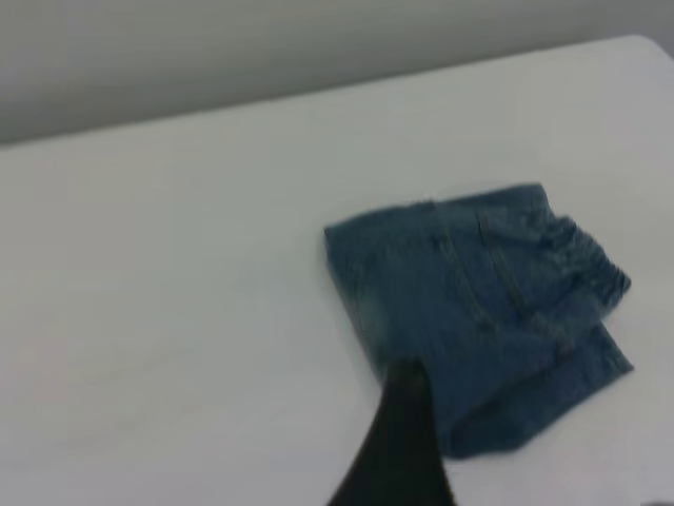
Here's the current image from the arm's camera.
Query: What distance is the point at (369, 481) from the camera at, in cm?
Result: I'd say 8.4 cm.
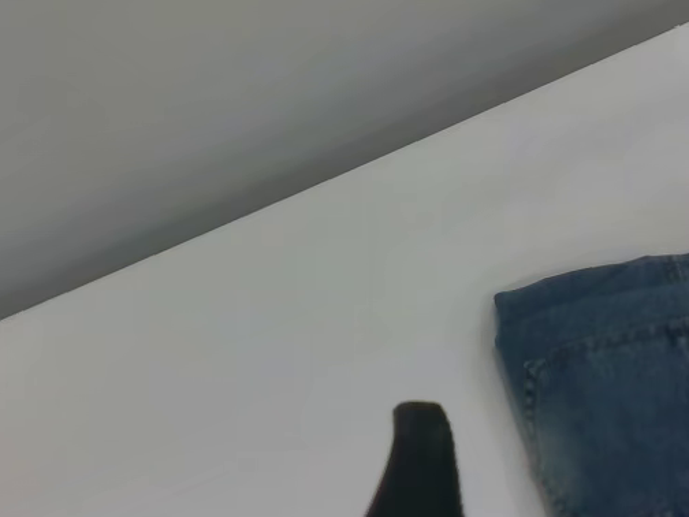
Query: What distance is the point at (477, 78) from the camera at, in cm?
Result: I'd say 77.7 cm.
